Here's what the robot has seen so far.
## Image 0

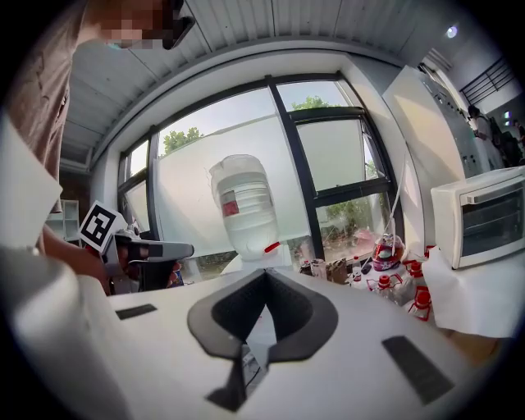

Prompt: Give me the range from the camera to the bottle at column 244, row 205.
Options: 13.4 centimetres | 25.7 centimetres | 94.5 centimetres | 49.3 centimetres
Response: 49.3 centimetres

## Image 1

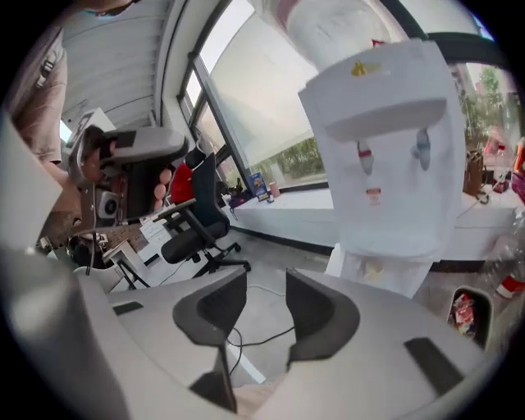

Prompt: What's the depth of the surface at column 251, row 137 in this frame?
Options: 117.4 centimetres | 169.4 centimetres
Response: 117.4 centimetres

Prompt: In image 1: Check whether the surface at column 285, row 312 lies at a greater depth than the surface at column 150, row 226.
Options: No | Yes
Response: No

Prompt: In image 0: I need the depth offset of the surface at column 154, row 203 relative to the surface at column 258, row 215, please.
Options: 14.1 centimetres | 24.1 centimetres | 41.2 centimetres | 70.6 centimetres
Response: 70.6 centimetres

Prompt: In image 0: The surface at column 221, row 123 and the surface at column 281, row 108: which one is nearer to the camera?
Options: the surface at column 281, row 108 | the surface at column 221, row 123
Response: the surface at column 281, row 108

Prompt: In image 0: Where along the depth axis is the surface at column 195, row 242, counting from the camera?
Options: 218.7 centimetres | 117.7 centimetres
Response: 117.7 centimetres

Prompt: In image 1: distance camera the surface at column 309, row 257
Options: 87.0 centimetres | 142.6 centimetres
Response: 87.0 centimetres

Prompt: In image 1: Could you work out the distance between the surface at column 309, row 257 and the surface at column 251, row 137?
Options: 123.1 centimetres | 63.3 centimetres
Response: 123.1 centimetres

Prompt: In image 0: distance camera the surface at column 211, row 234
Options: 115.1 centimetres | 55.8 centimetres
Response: 115.1 centimetres

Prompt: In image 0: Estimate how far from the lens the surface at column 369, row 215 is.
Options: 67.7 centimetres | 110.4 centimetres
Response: 110.4 centimetres

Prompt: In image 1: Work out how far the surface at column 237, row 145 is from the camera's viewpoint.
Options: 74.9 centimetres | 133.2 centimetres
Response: 133.2 centimetres

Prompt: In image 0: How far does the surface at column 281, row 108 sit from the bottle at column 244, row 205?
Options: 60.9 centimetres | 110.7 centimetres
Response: 110.7 centimetres

